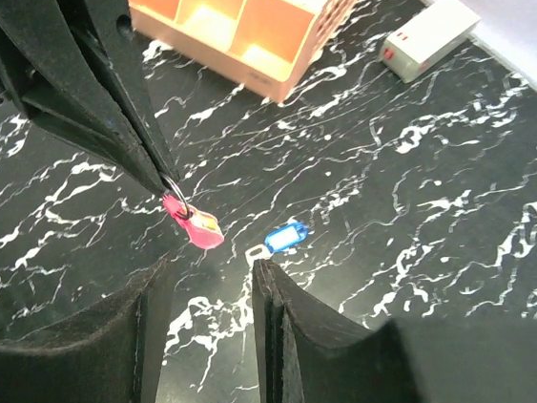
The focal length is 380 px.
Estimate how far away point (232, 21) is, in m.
0.487
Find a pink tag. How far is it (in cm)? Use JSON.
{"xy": [203, 228], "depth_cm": 21.0}
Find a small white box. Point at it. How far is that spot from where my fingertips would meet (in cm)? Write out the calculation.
Where the fingertips would meet: pixel (212, 264), depth ≈ 14.9 cm
Small white box: pixel (440, 28), depth ≈ 46.1 cm
Forward = object depth - fingertip depth = 46.1 - 14.9 = 31.2 cm
Right of the fingertips ≈ 26.6 cm
Down from the fingertips ≈ -25.8 cm
Total distance = √(forward² + right² + down²) = √(31.2² + 26.6² + (-25.8)²) = 48.4 cm
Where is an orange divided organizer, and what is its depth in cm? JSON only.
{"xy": [260, 37], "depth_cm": 48.0}
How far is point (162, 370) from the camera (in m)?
0.369
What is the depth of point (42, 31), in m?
0.128
